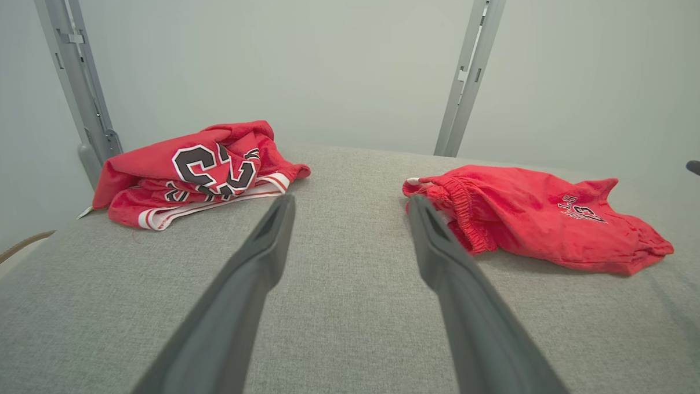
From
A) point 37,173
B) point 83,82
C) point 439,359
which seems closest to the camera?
point 439,359

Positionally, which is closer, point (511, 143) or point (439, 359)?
point (439, 359)

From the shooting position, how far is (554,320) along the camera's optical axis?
0.254 m

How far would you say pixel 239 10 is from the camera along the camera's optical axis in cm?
66.3

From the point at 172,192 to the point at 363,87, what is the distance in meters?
0.595

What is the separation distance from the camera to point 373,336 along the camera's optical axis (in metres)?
0.229

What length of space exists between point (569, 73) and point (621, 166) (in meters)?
0.390

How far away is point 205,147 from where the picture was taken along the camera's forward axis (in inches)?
12.13

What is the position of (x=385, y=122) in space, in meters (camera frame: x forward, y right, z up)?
(0.820, 0.103, 0.216)

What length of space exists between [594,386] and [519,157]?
2.558 ft

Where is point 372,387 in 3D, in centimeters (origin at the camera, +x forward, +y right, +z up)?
(20.3, 1.6, -13.6)

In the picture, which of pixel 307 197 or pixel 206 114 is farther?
pixel 206 114

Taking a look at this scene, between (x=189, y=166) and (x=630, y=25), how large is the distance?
1050mm

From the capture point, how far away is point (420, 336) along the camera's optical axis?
23.3 cm

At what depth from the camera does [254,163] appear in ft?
1.113

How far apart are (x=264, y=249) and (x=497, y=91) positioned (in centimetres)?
87.7

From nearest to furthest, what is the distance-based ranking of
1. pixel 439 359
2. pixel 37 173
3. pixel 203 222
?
1. pixel 439 359
2. pixel 203 222
3. pixel 37 173

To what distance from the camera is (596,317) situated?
0.260 m

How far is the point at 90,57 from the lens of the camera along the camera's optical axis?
69.4cm

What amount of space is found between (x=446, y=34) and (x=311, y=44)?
0.342 metres

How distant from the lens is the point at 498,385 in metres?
0.053

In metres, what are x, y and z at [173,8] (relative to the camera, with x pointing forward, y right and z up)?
(0.654, -0.435, 0.463)

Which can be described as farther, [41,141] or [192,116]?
[192,116]
